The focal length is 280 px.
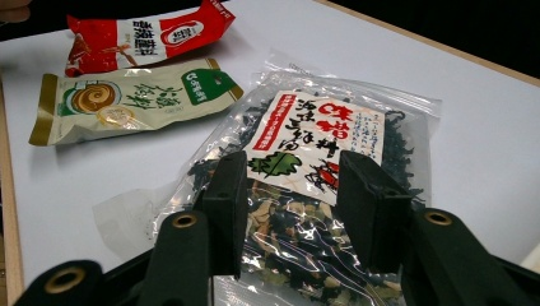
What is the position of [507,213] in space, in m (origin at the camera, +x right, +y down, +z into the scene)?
(0.170, 0.043, 0.197)

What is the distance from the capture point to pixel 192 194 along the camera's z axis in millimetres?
181

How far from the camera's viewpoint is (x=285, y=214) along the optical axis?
160 mm

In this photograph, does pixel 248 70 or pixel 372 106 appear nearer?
pixel 372 106

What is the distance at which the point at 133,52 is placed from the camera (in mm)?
344

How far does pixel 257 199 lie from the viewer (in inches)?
6.56

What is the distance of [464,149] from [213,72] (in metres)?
0.265

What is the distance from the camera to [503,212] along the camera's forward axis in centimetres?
19.8

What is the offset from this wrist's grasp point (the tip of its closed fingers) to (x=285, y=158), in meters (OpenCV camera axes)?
(0.003, -0.002, 0.083)

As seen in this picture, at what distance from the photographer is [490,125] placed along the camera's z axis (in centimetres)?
27.1

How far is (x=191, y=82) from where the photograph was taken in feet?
1.005

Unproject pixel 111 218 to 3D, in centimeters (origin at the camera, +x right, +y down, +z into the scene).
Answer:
(-10.8, 4.5, 18.7)

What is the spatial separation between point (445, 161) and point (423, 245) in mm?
208

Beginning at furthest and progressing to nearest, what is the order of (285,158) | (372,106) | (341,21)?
(341,21) > (372,106) > (285,158)

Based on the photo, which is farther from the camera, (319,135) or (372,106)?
(372,106)

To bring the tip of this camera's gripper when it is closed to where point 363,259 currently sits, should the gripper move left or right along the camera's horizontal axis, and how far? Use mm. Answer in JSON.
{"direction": "right", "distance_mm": 18}

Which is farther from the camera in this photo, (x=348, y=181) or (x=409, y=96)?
(x=409, y=96)

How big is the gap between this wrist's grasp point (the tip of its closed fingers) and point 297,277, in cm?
6.3

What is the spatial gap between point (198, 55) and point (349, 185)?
1.080 ft

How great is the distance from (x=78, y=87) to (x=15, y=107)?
0.064 meters

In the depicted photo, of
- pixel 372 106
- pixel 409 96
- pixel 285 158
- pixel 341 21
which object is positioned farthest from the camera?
pixel 341 21

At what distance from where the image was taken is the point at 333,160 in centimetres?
19.4

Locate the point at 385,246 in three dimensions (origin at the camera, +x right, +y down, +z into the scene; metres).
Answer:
(0.031, 0.025, 0.073)

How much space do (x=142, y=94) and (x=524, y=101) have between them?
1.348 feet

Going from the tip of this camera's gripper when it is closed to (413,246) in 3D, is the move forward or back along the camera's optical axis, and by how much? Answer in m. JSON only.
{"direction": "back", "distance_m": 0.046}

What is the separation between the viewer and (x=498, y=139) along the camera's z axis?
0.256 meters
